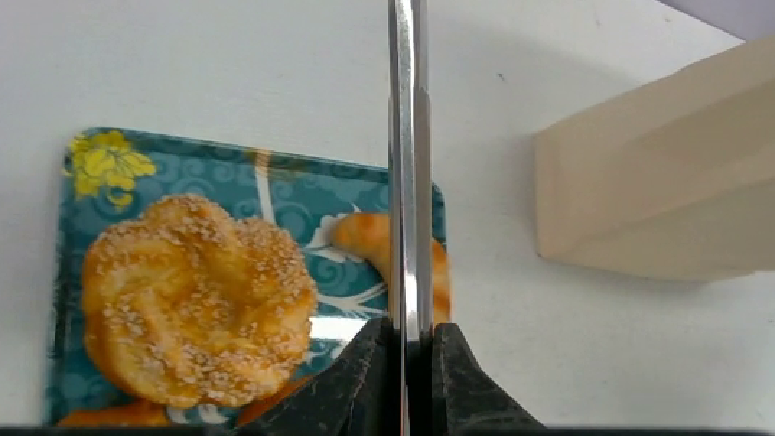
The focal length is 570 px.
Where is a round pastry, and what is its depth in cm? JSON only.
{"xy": [201, 298], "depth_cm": 31.8}
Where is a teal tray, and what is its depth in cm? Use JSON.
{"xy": [120, 171], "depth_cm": 36.3}
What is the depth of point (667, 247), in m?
0.487
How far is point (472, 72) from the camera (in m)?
0.530
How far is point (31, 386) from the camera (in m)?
0.321
